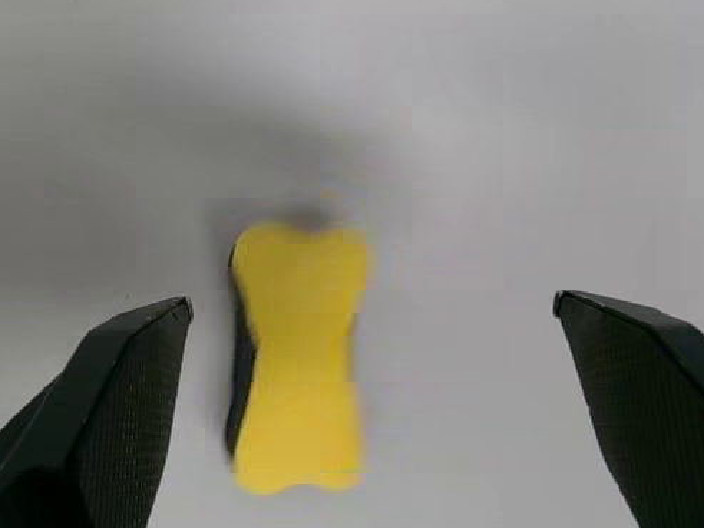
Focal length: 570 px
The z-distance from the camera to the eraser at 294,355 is 6.2 in.
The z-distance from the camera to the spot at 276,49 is 6.8 in.
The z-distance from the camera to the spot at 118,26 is 6.2 in.
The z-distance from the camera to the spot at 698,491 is 2.8 in.
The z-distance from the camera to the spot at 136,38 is 6.3 in.
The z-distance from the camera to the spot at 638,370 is 3.2 in.
